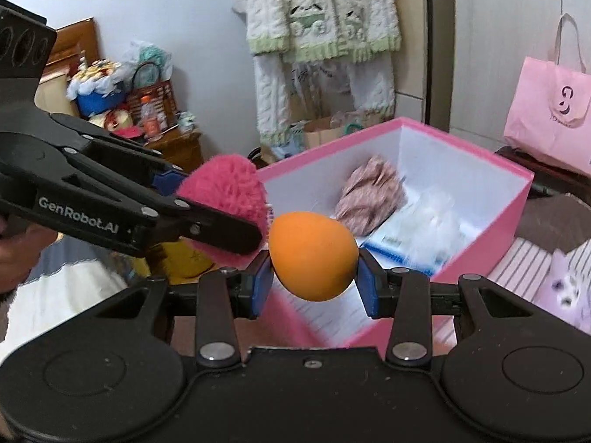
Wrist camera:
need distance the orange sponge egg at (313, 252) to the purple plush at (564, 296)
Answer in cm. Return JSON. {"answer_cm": 28.2}
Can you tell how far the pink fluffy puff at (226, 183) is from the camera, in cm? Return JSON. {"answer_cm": 16.5}
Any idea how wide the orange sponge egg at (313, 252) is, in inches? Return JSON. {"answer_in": 1.4}
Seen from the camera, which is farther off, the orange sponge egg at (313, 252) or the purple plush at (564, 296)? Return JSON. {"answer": "purple plush"}
